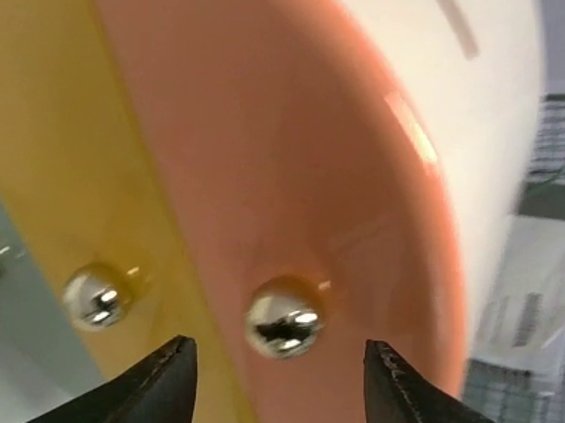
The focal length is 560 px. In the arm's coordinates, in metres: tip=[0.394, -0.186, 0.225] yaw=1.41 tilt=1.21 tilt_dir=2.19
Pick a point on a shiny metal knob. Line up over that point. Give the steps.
Shiny metal knob: pixel (283, 320)
Spot straight below the gripper: (257, 347)
Gap right in the image ≈ 0.005 m
Gap up in the image ≈ 0.007 m
Image right, in the arm's axes = (cos(yaw), sin(yaw)) = (cos(1.41), sin(1.41)) = (0.160, 0.987)
Image up, in the arm's axes = (-sin(yaw), cos(yaw)) = (-0.987, 0.160)
Move = gap right × image right + gap up × image up = 0.005 × (0.160, 0.987) + 0.007 × (-0.987, 0.160) = (-0.006, 0.006) m
New position = tip + move = (0.394, -0.186) + (-0.006, 0.006) = (0.388, -0.180) m
Distance to move = √((-0.006)² + 0.006²) = 0.008 m
Lined up before moving (within 0.02 m)? 0.008 < 0.02, so yes
